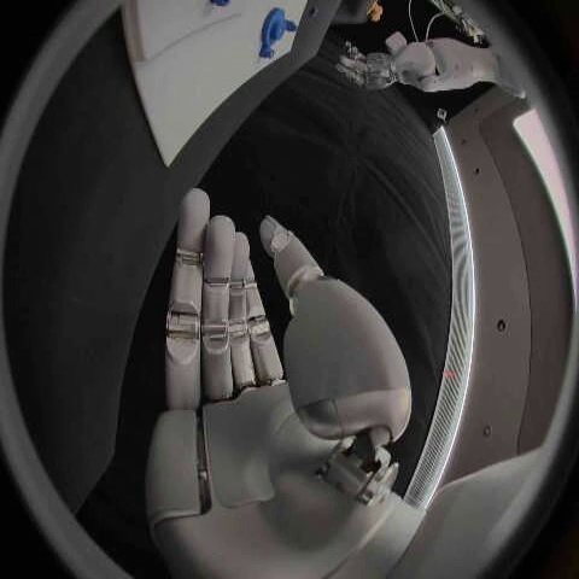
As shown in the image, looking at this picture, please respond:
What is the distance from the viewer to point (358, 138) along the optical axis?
83.4cm

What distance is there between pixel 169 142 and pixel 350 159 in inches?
37.83

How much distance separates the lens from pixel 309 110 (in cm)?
72.4

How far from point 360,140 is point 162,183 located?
1.160 metres

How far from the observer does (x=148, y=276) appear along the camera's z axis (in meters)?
0.204

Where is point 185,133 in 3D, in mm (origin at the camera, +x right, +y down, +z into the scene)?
(-121, -151, 139)

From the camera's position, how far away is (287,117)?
0.673m

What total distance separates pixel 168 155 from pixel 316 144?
0.809 meters

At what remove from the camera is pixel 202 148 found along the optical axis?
19.9cm

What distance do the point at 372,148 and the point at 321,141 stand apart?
45.2cm

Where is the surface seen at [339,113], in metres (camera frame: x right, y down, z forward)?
(0.357, -0.927, 0.798)

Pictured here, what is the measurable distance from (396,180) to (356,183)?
1.494ft

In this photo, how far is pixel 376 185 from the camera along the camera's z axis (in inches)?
33.10

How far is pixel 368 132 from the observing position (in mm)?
873

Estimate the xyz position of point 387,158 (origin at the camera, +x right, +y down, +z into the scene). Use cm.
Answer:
(75.5, -77.2, 90.9)

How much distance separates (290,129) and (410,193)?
3.253 feet

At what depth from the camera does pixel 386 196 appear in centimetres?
84.7

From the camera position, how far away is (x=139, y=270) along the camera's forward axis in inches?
6.87
